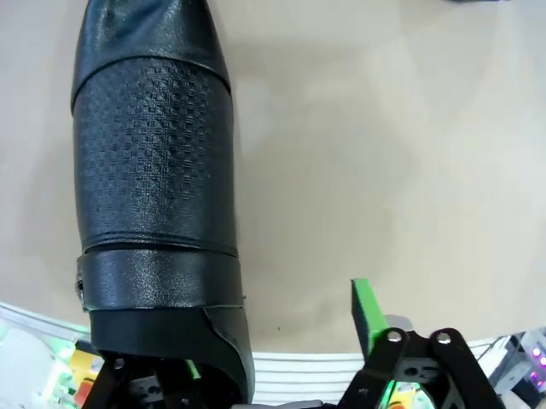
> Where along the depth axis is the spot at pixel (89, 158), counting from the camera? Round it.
11 cm.
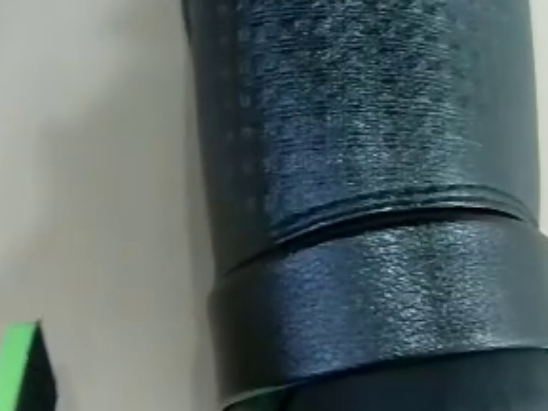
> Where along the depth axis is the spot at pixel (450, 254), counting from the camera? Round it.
11 cm.
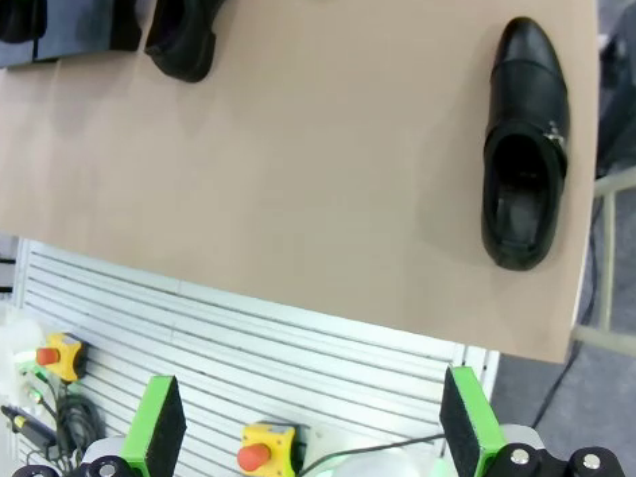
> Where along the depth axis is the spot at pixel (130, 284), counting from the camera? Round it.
88 cm.
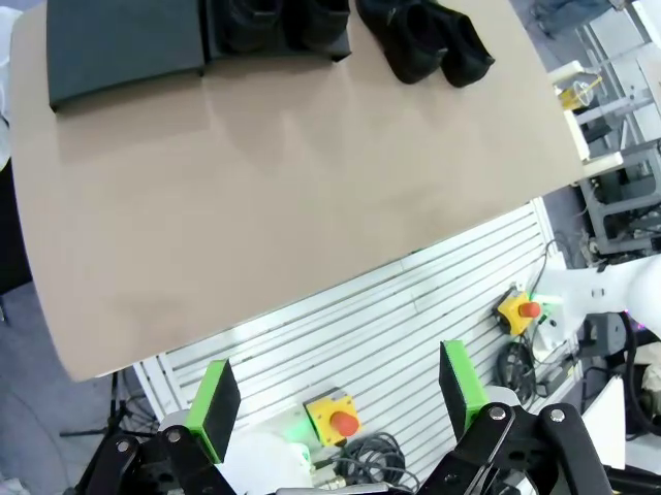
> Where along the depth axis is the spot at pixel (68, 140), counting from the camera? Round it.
40 cm.
